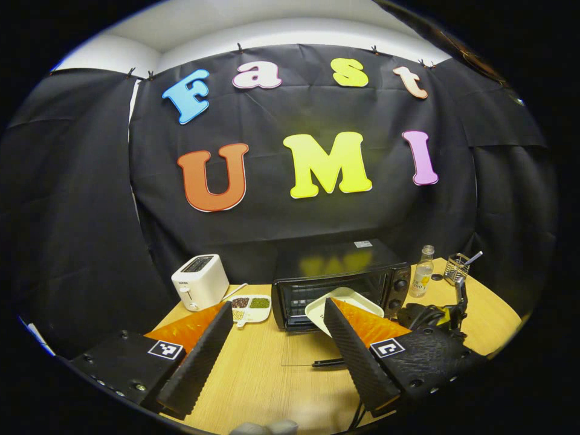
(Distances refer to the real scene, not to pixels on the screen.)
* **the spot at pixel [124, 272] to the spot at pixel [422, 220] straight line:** 125.5 cm
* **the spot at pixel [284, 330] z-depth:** 43.0 cm
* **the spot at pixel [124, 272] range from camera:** 50.1 cm
